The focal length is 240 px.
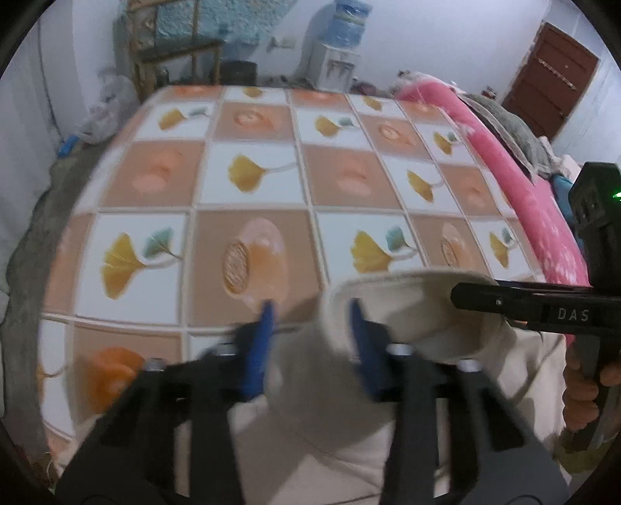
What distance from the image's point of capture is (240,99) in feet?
0.924

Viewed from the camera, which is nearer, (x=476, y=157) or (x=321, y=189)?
(x=321, y=189)

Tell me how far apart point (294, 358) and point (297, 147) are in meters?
0.209

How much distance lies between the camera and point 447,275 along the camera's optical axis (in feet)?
0.489

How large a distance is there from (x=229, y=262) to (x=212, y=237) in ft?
0.081

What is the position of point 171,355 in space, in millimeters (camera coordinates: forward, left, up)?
(119, 87, -68)

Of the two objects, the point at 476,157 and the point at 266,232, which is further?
the point at 476,157

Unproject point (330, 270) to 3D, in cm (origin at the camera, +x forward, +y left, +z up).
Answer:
(17.7, -1.5, -1.7)

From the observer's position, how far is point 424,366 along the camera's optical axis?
0.067m

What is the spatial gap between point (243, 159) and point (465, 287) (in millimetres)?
222

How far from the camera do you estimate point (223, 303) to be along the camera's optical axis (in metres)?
0.146

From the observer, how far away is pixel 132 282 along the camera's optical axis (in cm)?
13.3

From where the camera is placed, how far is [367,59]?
4.329 ft

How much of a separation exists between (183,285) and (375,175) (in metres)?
0.216

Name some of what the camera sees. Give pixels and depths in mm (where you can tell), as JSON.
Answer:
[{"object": "glossy checked cloth", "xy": [252, 187], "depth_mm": 202}, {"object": "wooden chair", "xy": [176, 50]}, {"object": "cream-coloured garment", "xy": [408, 311], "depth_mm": 148}, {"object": "water dispenser", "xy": [342, 51]}, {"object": "pink blanket", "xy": [516, 171]}, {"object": "brown door", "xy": [551, 78]}]

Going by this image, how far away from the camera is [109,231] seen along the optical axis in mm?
143

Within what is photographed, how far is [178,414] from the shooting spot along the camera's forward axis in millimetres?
56

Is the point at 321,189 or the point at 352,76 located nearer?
the point at 321,189
